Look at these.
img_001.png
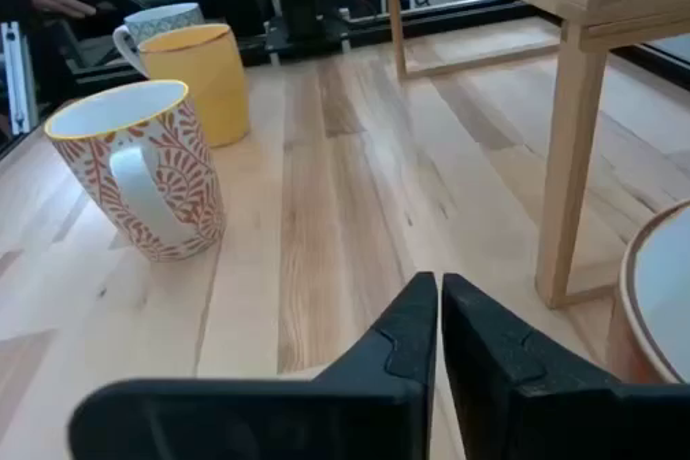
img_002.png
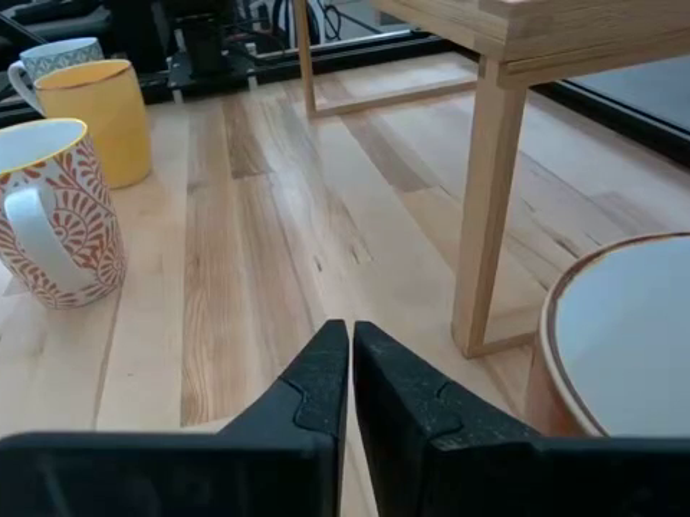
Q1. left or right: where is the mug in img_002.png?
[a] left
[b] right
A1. [a]

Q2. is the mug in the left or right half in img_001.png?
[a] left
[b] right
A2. [a]

